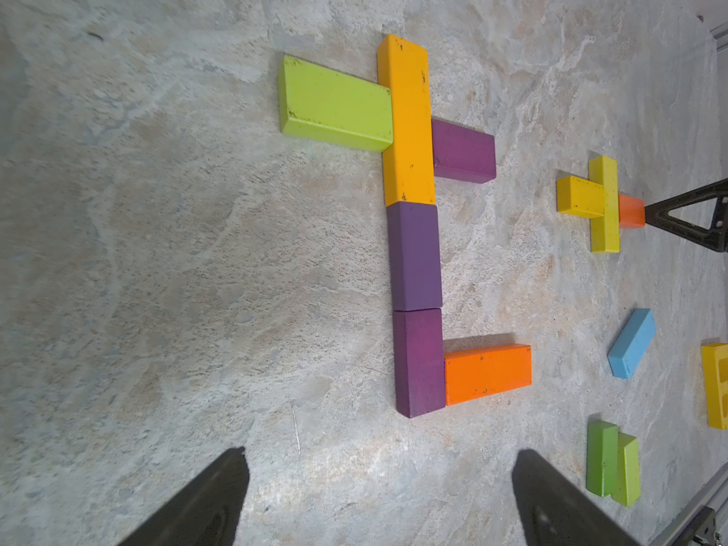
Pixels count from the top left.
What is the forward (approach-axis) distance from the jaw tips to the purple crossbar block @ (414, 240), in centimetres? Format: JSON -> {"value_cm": 11}
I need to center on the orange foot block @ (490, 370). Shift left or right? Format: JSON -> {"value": "right"}
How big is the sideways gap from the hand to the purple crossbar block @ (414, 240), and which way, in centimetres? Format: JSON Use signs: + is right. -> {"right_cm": 2}
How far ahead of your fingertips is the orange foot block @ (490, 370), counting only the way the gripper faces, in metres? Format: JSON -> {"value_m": 0.10}
